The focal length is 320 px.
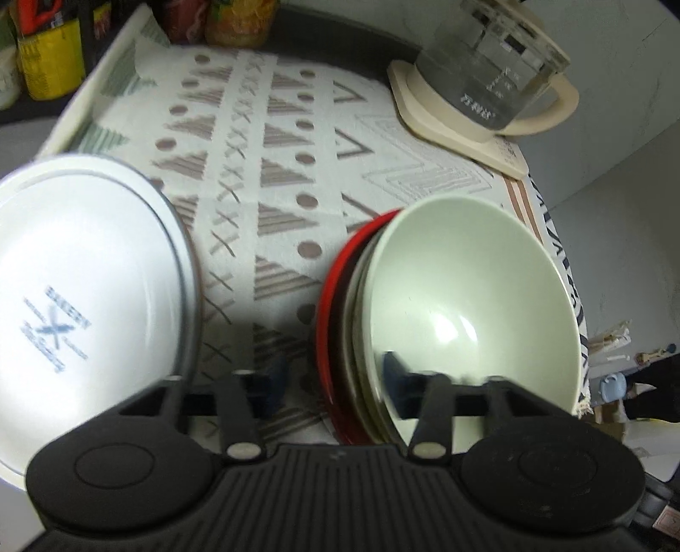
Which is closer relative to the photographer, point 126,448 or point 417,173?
point 126,448

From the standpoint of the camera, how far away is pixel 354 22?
33.0 cm

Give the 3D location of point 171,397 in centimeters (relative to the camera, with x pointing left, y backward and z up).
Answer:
(4.8, -7.9, -3.3)

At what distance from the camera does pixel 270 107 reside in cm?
26.5

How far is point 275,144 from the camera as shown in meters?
0.25

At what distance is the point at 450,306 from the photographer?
0.667 feet

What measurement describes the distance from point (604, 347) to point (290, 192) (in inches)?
29.07

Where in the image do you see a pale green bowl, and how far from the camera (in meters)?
(468, 306), 0.201 meters

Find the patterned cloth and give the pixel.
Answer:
[276,149]

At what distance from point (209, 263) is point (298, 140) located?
0.14 meters

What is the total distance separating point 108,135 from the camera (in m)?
0.19

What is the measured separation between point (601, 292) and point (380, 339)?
0.94 meters

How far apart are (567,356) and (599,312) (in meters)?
0.86

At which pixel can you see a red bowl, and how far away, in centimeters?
(334, 306), 12.7 centimeters

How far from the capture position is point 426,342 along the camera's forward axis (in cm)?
19.4

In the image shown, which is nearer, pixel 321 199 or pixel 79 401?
pixel 79 401

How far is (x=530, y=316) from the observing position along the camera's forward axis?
0.574 ft

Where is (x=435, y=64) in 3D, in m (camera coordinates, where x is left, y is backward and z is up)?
(-0.112, -0.282, 0.247)

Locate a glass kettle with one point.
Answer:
(485,77)

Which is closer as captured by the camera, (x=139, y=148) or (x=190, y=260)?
(x=190, y=260)

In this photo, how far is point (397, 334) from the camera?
0.19 meters
